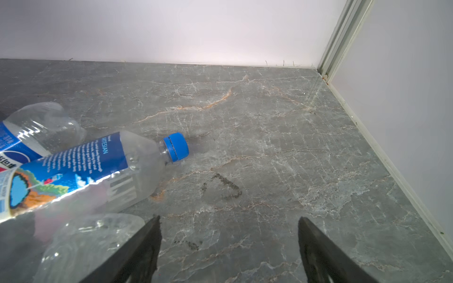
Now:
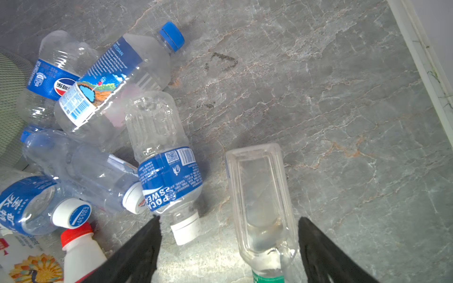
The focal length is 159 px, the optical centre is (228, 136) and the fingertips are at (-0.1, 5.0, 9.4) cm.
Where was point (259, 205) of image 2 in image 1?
out of view
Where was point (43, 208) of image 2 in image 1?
out of view
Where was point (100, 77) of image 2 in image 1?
[55, 172]
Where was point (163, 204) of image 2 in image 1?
out of view
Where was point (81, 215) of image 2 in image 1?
out of view
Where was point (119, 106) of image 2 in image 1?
[53, 221]
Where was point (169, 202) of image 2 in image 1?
out of view
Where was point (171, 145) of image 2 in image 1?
out of view
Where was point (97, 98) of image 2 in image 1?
[26, 203]
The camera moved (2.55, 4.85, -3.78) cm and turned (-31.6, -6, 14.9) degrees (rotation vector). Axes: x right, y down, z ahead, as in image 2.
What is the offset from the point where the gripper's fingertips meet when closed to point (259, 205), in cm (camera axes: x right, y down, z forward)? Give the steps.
Match in image 1: out of view, so can't triangulate
Estimated depth ≈ 17.5 cm
Right of the camera ≈ 3.4 cm
Down from the camera ≈ 7.2 cm
From the fingertips = (right, down, depth) - fingertips = (3.4, 7.2, 17.5) - (-0.1, 5.0, 9.4) = (3.5, 2.2, 8.1) cm
If I closed now, would that point be between the fingertips? no
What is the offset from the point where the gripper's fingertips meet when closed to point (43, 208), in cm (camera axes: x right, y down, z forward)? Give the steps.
Match in image 1: out of view, so can't triangulate
Estimated depth ≈ 19.4 cm
Right of the camera ≈ -22.7 cm
Down from the camera ≈ 8.3 cm
From the fingertips = (right, down, depth) - fingertips = (-22.7, 8.3, 19.4) - (-0.1, 5.0, 9.4) = (-22.6, 3.3, 10.0) cm
If I closed now, would that point be between the fingertips? no
